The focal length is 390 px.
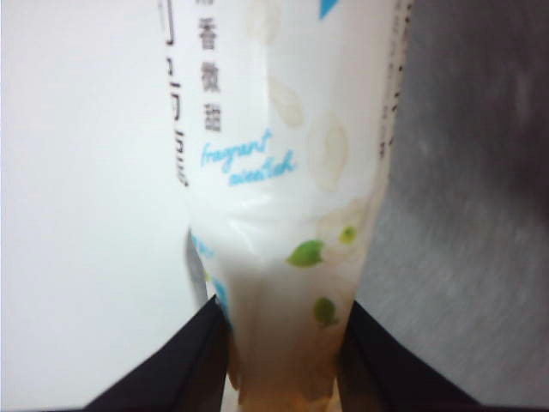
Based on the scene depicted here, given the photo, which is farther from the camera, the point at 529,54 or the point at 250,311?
the point at 529,54

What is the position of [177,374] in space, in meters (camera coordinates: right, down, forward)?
(-0.021, 0.033, 0.078)

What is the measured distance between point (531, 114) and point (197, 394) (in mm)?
283

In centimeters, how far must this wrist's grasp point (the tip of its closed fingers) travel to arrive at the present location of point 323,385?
3.2

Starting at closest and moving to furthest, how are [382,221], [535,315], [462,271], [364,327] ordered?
1. [364,327]
2. [535,315]
3. [462,271]
4. [382,221]

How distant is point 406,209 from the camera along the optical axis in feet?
1.145

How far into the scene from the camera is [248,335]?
3.46 inches

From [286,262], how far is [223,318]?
0.034 metres

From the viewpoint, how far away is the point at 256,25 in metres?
0.064

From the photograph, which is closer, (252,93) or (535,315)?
(252,93)

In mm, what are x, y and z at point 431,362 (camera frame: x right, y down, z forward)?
(120, 125, 313)

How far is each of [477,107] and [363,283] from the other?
0.186 meters

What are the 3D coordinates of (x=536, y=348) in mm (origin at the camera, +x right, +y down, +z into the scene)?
(164, 92, 251)

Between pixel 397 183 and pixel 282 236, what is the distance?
0.304 metres

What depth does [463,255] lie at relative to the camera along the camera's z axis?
0.299 metres

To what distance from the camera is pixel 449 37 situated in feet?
1.072

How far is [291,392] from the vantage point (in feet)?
0.316

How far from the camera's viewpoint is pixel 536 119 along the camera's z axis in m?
0.265

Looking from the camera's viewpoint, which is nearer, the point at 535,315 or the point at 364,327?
the point at 364,327

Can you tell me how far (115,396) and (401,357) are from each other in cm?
5.6

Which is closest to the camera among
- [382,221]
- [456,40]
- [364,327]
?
[364,327]

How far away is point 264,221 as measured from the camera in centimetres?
7.7

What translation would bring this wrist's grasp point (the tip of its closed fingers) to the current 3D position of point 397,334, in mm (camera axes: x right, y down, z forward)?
(101, 82, 220)

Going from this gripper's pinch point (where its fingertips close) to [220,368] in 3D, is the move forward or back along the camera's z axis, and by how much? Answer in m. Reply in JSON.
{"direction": "back", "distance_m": 0.020}

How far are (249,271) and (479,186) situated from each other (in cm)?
26.5

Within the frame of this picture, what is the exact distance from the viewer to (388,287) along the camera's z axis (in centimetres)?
35.7

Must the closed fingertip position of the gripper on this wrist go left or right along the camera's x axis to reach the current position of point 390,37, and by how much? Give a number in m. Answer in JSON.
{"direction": "right", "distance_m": 0.018}
